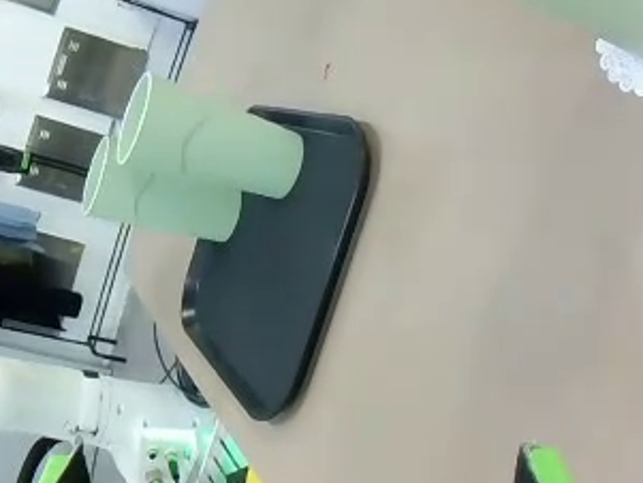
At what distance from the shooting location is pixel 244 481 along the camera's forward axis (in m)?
0.95

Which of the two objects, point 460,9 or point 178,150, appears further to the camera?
point 178,150

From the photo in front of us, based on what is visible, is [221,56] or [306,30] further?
[221,56]

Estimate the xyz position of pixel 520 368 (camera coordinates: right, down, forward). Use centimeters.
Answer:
(10.6, 6.7, 40.1)

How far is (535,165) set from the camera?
0.43m

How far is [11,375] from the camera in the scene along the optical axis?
3.248ft

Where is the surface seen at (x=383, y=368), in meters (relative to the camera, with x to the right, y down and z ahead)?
(0.042, 0.086, 0.518)

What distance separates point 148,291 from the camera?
1.09 meters

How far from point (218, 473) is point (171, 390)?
0.15 metres

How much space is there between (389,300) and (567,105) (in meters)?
0.19

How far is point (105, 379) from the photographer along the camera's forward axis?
1.12 m

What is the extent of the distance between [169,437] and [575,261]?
84.6 cm

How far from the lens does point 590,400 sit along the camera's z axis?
1.154ft

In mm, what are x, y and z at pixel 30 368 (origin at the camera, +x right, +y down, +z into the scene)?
(-405, 177, 1023)

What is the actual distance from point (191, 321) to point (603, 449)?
0.60 meters

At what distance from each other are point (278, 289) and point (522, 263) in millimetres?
305

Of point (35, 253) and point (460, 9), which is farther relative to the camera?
point (35, 253)

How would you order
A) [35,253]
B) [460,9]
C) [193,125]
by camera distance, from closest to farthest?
[460,9] < [193,125] < [35,253]

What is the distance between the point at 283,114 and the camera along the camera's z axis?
767 mm

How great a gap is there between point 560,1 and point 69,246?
169.05 inches

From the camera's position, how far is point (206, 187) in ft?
2.64

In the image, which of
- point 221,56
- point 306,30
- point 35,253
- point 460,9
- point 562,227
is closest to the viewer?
point 562,227

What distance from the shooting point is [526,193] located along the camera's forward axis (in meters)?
0.43
